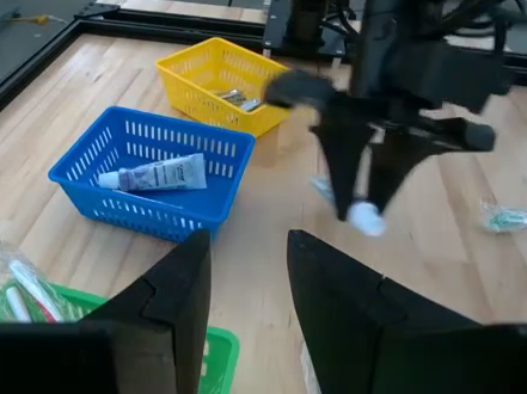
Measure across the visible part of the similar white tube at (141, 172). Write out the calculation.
Actual span ≈ 10.1 cm
Edge pixels: (99, 174), (204, 171)
Apparent span = √((204 - 99)² + (174 - 171)²) = 105 px
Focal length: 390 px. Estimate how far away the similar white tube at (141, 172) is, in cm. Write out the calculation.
Depth = focal length · actual span / apparent span = 390 · 10.1 / 105 = 37.5 cm
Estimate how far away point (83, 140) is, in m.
0.351
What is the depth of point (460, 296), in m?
0.314
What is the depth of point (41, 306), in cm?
22.4
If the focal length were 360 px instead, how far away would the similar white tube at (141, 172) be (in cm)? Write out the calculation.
Depth = focal length · actual span / apparent span = 360 · 10.1 / 105 = 34.6 cm
